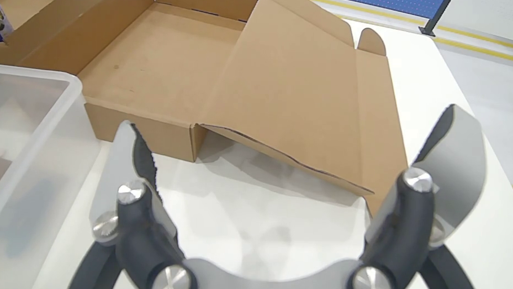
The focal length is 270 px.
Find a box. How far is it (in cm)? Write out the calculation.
Position in the image: (168, 56)
Endpoints: (64, 27), (397, 118)
Apparent span = sqrt((397 - 64)^2 + (118 - 27)^2) = 345 px
Actual span ≈ 48.3 cm
Depth = focal length * actual span / apparent span = 270 * 48.3 / 345 = 37.8 cm
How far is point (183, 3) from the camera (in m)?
0.504
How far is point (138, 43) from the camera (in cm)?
42.3
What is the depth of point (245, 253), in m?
0.250
